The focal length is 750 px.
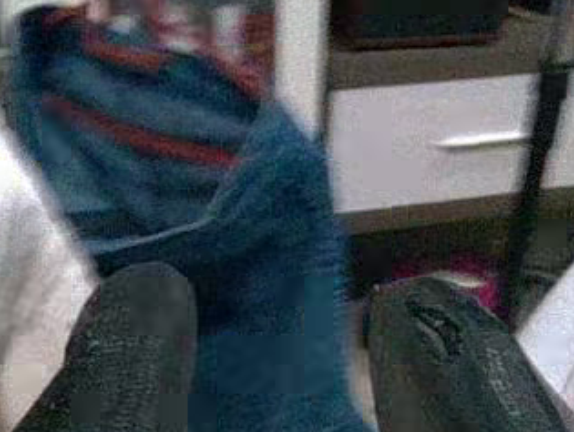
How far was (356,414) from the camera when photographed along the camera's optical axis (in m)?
0.491

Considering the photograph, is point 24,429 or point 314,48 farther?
point 314,48

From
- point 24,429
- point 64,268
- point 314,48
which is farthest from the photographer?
point 314,48

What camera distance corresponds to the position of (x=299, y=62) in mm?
1064

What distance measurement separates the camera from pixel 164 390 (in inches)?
2.88

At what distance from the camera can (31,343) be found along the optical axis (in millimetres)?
465

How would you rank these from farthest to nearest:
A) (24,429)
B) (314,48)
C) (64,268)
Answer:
(314,48) → (64,268) → (24,429)

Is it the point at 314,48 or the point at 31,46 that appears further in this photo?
the point at 314,48

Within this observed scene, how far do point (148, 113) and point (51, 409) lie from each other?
48.0 cm

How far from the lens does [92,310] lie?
8.4 centimetres

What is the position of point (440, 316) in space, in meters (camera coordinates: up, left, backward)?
(-0.011, -0.017, -0.082)

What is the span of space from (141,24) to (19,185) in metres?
0.174

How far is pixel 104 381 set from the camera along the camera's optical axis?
70mm

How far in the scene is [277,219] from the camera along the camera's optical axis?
1.532 feet

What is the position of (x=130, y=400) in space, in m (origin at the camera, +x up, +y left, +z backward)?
(-0.017, 0.015, -0.068)

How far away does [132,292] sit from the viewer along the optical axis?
88mm

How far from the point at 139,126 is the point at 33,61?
4.08 inches

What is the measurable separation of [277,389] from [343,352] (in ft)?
0.231

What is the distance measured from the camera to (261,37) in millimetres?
1092

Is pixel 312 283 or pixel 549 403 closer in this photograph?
pixel 549 403

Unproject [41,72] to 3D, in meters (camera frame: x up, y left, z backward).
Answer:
(0.111, 0.190, -0.564)

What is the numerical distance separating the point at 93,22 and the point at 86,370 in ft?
1.647

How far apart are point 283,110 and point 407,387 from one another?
0.364 metres
